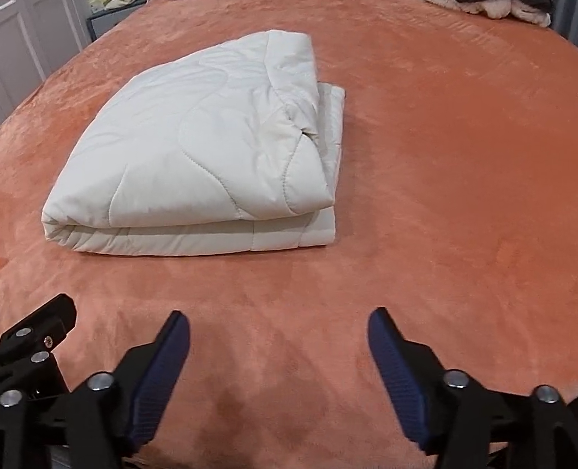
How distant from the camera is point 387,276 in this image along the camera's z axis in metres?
0.248

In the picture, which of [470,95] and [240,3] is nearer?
[470,95]

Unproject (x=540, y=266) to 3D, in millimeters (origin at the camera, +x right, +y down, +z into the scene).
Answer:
(223, 30, 234)

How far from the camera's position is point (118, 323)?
0.770ft

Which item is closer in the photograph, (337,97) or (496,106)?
(337,97)

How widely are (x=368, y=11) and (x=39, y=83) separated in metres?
1.482

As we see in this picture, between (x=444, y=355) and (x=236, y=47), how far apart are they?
35.6cm

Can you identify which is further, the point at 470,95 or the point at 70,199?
the point at 470,95

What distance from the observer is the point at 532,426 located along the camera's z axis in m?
0.057

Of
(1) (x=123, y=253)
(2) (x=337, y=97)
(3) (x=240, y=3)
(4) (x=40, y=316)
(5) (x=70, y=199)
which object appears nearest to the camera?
(4) (x=40, y=316)

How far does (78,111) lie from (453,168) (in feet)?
1.956

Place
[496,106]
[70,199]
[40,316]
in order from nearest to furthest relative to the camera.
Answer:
[40,316] < [70,199] < [496,106]

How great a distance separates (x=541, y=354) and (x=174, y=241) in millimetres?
303

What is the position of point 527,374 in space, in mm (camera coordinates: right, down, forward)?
(174, 103, 182)

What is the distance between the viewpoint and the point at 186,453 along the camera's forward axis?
0.182 metres

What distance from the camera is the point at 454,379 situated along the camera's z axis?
76 millimetres

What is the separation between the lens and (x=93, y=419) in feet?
0.206

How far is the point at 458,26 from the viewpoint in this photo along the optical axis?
26.96 inches

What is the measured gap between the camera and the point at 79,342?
0.223 m

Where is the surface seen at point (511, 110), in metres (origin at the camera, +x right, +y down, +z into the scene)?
(0.339, -0.184, 0.400)

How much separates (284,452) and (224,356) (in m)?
0.078

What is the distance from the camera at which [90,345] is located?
222mm

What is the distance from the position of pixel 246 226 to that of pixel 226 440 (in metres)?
0.154
